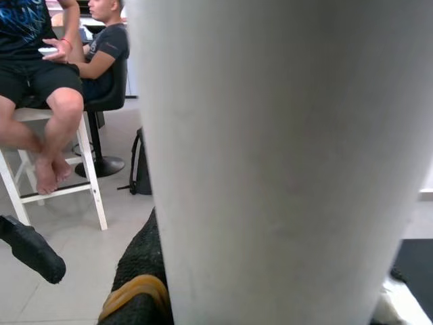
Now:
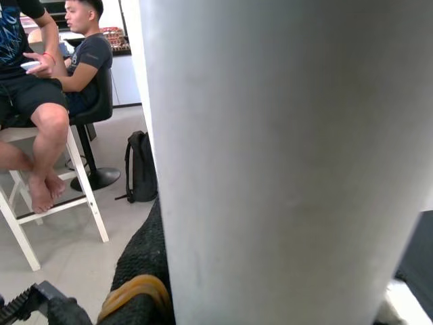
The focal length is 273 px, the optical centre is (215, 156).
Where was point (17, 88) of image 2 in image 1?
[36, 69]
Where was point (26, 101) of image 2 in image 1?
[43, 83]
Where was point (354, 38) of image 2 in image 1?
out of view
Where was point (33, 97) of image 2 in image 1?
[50, 80]
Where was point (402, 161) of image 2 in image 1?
out of view
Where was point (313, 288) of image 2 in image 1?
out of view
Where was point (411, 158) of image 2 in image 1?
out of view
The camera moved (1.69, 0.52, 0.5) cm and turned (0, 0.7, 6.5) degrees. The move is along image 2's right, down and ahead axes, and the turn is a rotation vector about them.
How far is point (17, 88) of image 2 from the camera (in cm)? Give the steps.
Same point in image 1: (36, 69)
Lens distortion: small
Without the rotation = (36, 69) rotated by (0, -0.7, -6.5) degrees = (22, 89)
Shift in x = 22 − 17 = 5 px, too small to triangulate
Depth by eye ≈ 108.9 cm
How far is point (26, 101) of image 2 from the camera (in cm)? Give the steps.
Same point in image 1: (43, 83)
Lens distortion: small
Without the rotation = (43, 83) rotated by (0, -0.7, -6.5) degrees = (31, 103)
Shift in x = 31 − 26 = 5 px, too small to triangulate
Depth by eye ≈ 106.7 cm
